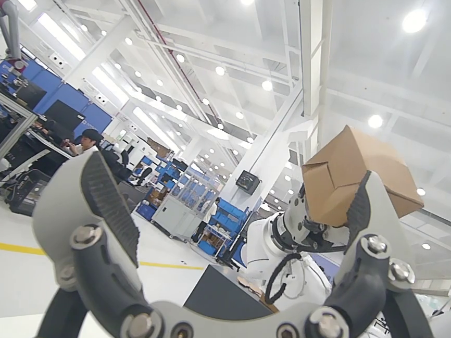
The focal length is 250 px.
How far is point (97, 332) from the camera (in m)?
0.66
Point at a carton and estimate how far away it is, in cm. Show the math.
Position in the image: (335, 174)
Endpoints: (304, 183), (406, 165)
Size in pixels = sqrt((406 - 304)**2 + (183 - 165)**2) = 104 px
True size ~ 10.7 cm
Depth = focal length * true size / size in pixels = 250 * 10.7 / 104 = 25.7 cm
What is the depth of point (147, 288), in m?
2.78
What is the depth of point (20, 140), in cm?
274.3
